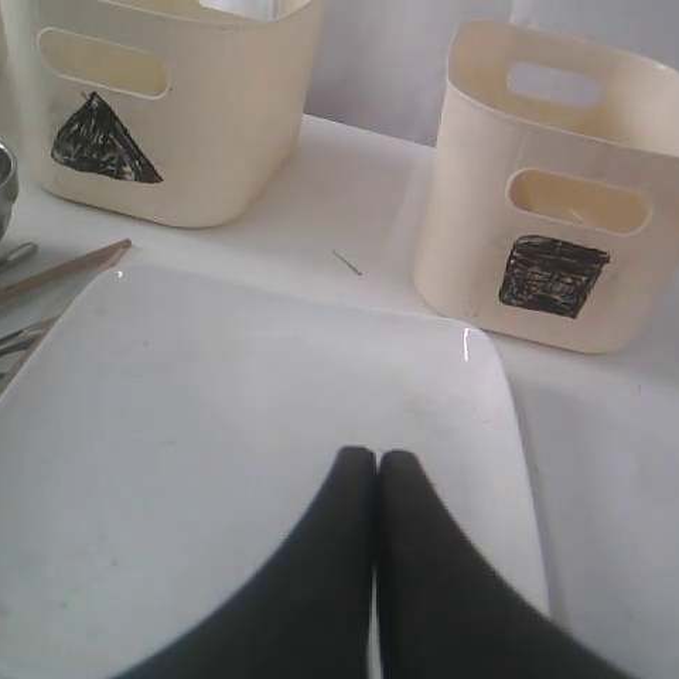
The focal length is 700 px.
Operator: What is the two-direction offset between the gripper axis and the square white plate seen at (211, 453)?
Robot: left: 6.3 centimeters, down: 7.5 centimeters
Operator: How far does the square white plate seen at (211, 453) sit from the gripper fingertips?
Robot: 16.8 centimeters
